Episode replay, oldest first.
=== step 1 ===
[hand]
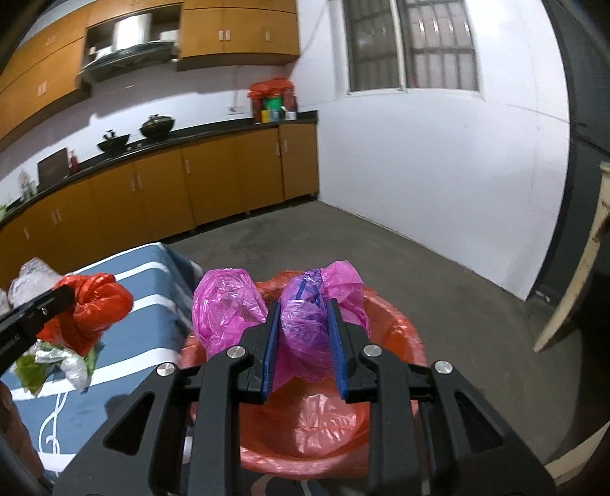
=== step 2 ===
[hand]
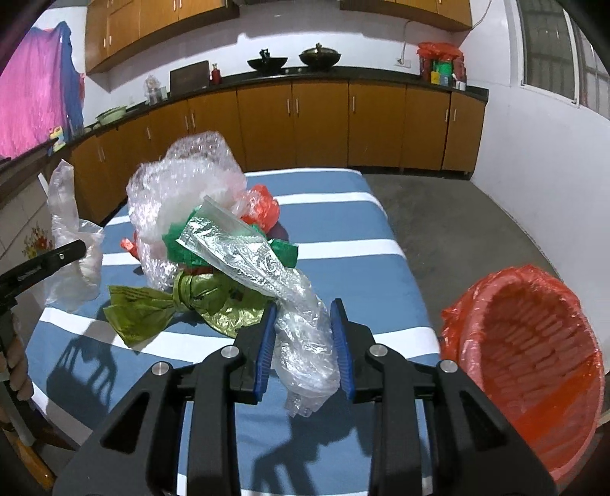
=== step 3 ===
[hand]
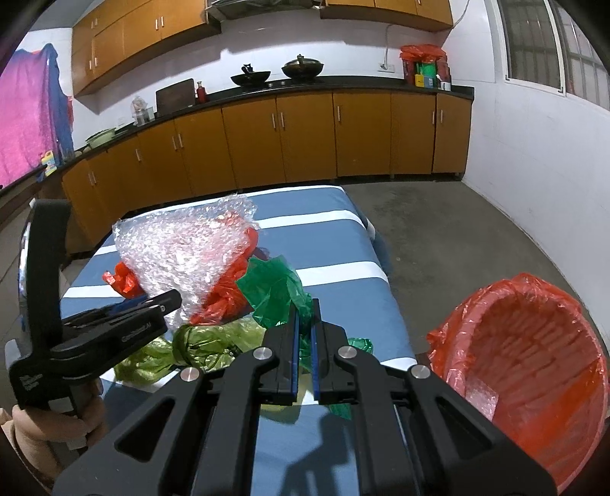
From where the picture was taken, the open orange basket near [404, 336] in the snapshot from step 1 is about 0.24 m away.
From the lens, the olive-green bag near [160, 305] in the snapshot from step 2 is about 0.18 m away.
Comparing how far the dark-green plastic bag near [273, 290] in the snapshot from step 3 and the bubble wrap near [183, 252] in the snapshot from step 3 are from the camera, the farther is the bubble wrap.
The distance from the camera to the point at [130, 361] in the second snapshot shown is 0.16 m.
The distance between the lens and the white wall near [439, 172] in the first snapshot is 1.11 m.
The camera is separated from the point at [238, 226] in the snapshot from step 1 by 1.80 m.
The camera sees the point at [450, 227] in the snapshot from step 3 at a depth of 1.16 m.
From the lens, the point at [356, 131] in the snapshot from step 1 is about 1.53 m away.
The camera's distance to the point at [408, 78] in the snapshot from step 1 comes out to 1.11 m.
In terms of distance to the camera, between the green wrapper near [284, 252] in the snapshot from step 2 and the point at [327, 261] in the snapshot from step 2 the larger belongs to the point at [327, 261] in the snapshot from step 2.
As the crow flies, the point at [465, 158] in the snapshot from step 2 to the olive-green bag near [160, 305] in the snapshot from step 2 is 2.12 m.
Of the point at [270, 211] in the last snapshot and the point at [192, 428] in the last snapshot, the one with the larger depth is the point at [270, 211] in the last snapshot.
